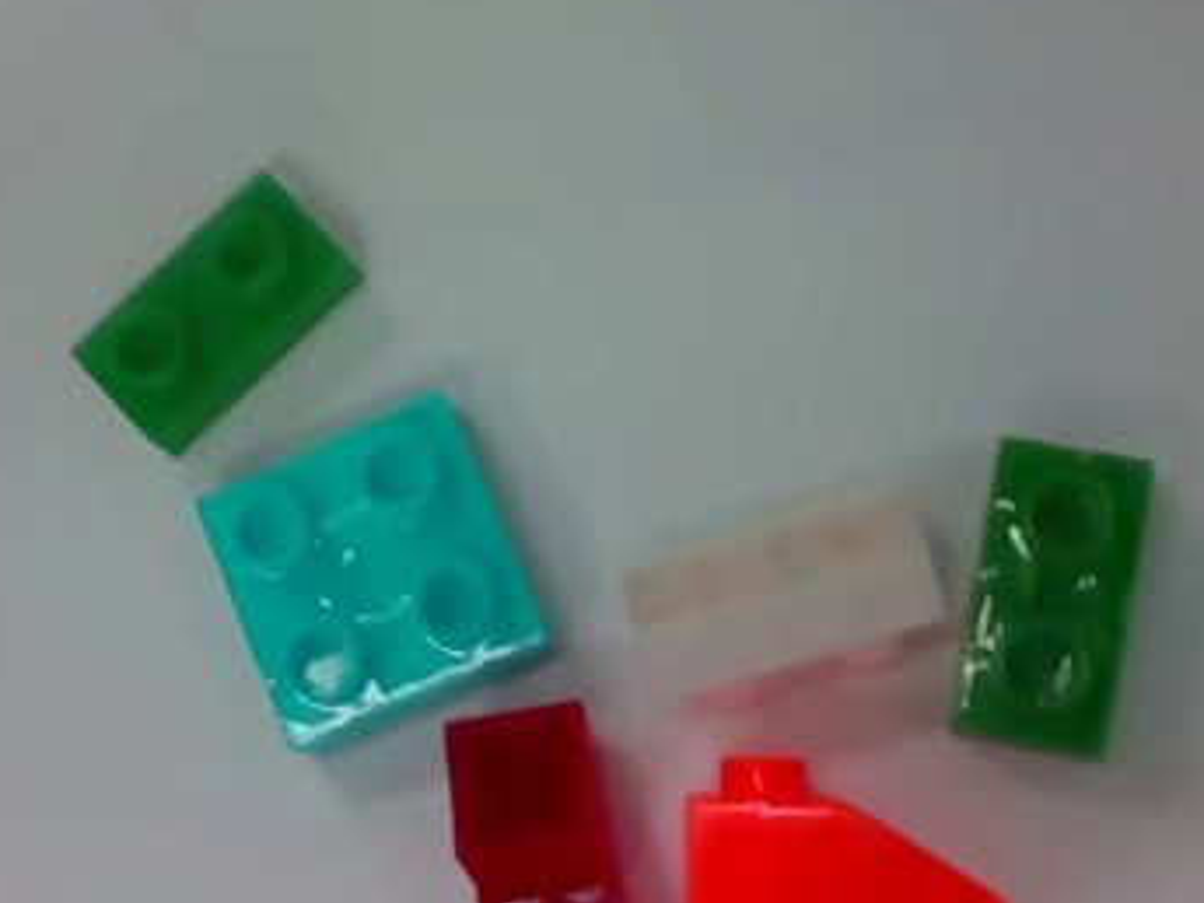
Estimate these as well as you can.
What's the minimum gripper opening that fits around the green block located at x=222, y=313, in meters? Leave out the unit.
0.02
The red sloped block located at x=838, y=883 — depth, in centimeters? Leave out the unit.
21
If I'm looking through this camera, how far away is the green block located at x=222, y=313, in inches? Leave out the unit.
10
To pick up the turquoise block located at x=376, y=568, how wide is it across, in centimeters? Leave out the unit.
3
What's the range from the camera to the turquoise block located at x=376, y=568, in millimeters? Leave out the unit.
233
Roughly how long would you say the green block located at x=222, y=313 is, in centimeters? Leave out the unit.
3
